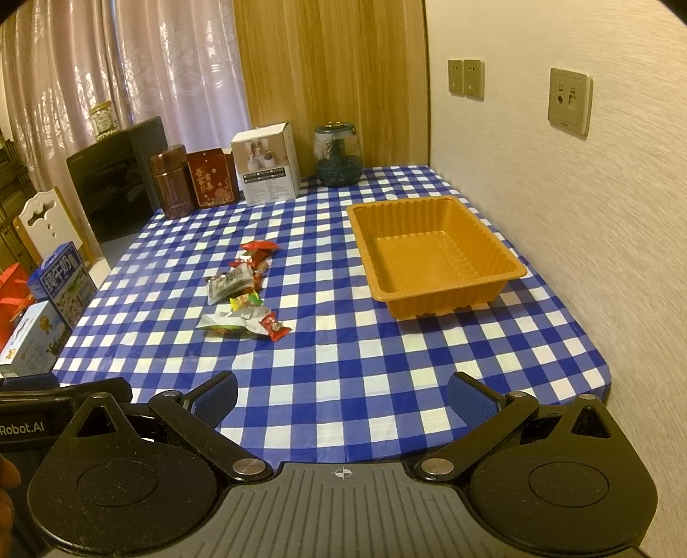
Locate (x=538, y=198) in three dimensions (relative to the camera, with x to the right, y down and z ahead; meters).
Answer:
(0.326, -0.160, 0.439)

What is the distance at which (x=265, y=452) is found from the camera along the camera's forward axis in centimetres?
29.8

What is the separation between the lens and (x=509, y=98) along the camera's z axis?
0.44m

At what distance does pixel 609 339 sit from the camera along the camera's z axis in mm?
312

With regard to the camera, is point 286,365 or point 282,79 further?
point 282,79

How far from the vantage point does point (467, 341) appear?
385mm

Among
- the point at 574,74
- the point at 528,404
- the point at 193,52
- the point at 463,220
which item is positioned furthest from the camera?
the point at 193,52

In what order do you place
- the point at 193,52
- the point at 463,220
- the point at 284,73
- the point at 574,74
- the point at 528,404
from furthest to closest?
the point at 193,52 > the point at 284,73 > the point at 463,220 > the point at 574,74 > the point at 528,404

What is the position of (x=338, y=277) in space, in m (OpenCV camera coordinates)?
(-0.003, -0.028, 0.519)

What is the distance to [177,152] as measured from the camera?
2.367 ft

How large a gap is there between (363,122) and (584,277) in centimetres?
71.2

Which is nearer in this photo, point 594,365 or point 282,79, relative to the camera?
point 594,365

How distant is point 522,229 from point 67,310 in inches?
51.29

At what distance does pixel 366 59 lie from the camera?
70.1 centimetres

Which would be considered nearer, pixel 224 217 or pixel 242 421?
pixel 242 421

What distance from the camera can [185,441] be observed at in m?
0.06

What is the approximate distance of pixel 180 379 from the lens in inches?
15.15

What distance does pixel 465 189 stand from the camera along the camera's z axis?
71.5 centimetres

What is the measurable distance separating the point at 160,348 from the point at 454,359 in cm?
41.7

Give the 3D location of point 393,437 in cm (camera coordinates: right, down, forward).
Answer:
(5.3, 14.3, 30.1)

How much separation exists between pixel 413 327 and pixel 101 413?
387 mm

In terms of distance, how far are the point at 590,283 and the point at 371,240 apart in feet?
1.28

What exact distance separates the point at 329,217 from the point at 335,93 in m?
0.39
